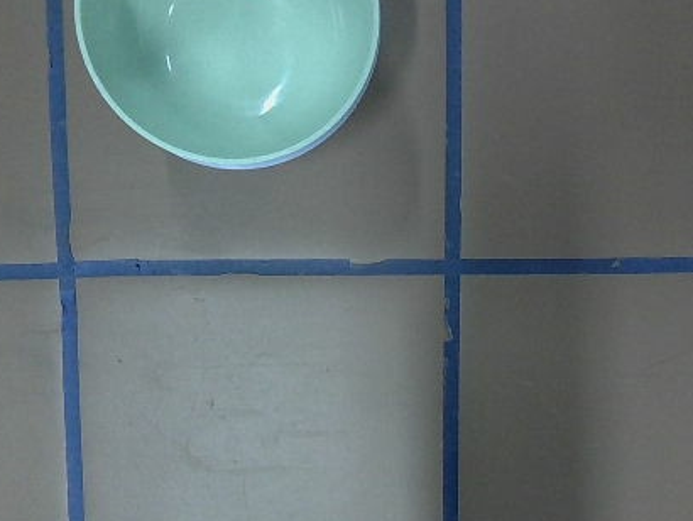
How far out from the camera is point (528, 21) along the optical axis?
47.7 centimetres

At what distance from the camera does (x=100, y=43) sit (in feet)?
1.386

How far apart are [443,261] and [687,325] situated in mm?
159

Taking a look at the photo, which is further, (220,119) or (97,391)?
(97,391)

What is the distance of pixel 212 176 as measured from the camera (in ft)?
1.629

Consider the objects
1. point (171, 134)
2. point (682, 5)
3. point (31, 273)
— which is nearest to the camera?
point (171, 134)

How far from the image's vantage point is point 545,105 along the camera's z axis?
48.1cm

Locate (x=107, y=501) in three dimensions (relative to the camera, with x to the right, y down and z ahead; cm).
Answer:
(-15.5, 15.6, 51.3)

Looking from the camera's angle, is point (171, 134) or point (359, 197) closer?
point (171, 134)

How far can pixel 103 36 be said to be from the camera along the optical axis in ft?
1.391

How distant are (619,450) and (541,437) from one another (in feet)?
0.169

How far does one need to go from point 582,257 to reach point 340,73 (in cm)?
18.4

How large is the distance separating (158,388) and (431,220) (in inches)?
8.00

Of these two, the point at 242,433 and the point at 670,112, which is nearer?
the point at 670,112

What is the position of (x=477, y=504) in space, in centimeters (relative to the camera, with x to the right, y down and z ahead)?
(8.5, 15.8, 49.9)

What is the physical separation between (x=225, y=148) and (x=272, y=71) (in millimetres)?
64

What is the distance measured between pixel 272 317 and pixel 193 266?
0.192 ft

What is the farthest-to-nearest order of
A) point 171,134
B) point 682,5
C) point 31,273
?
1. point 31,273
2. point 682,5
3. point 171,134

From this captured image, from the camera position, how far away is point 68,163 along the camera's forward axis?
501mm

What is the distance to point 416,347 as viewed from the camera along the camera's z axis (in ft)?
1.625

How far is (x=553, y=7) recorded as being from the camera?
47.6 centimetres

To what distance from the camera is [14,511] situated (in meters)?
0.517

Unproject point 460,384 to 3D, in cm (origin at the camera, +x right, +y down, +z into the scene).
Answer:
(7.2, 7.9, 49.5)
